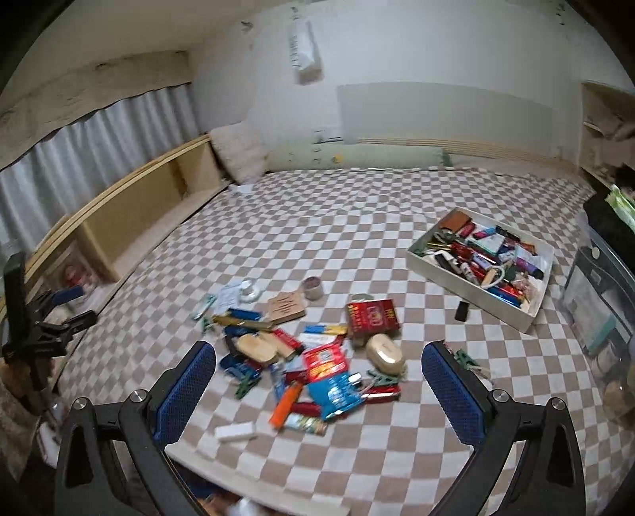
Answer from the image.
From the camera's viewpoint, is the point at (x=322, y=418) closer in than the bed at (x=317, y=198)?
yes
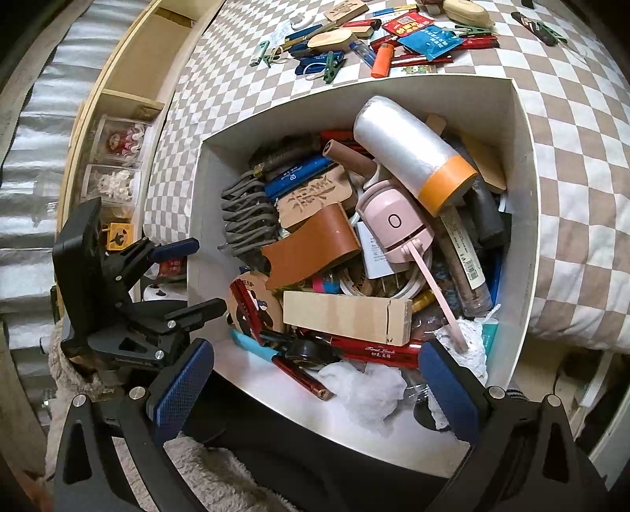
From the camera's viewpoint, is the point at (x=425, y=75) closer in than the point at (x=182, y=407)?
no
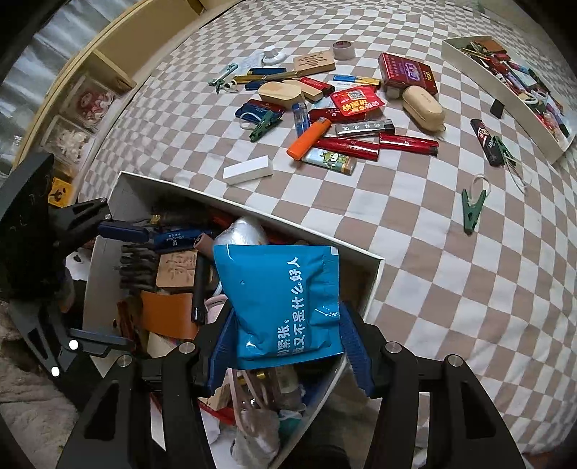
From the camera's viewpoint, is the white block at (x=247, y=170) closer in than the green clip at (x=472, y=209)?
no
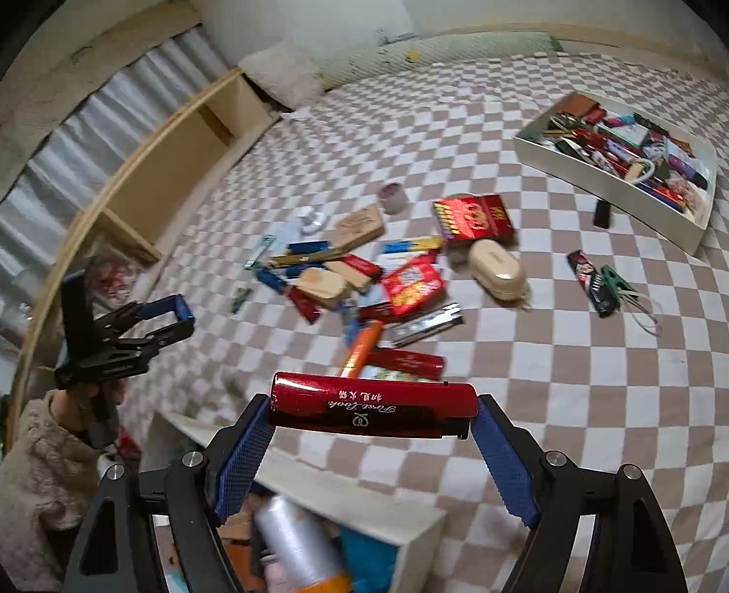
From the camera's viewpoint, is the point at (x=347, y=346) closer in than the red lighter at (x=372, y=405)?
no
